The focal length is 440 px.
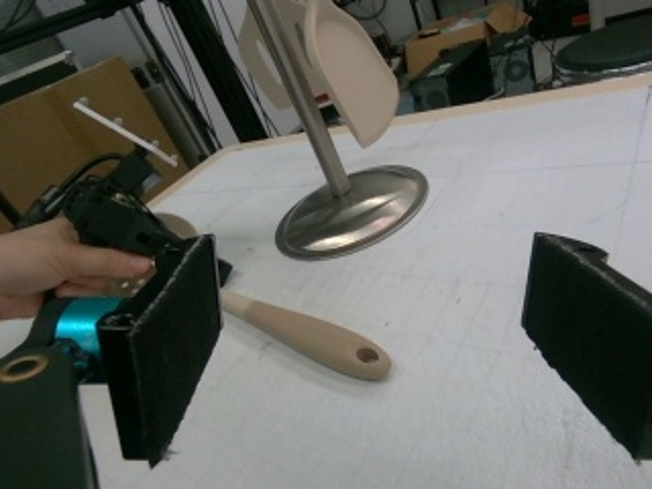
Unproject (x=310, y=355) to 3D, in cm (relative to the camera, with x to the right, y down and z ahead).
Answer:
(-0.9, 6.4, 25.7)

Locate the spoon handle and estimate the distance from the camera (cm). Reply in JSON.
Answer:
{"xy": [302, 331], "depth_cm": 26.2}

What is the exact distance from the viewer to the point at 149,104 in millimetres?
2177

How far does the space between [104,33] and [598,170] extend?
246.6 cm

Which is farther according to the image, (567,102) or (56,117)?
(56,117)

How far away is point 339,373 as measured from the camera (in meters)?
0.249

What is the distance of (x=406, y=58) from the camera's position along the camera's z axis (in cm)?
279.5

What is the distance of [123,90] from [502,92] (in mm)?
1679

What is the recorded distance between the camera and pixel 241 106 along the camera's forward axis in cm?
153.2

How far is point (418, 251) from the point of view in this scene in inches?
12.37

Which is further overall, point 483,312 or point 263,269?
point 263,269

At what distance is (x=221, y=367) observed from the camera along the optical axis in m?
0.294

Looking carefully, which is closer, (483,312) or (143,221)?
(483,312)

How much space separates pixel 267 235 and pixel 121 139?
1.919 m

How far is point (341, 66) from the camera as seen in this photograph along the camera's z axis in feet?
1.030

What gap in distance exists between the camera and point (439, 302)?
264mm

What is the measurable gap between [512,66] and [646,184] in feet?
5.294

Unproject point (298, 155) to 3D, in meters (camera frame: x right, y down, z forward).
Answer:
(-0.037, -0.118, 0.592)
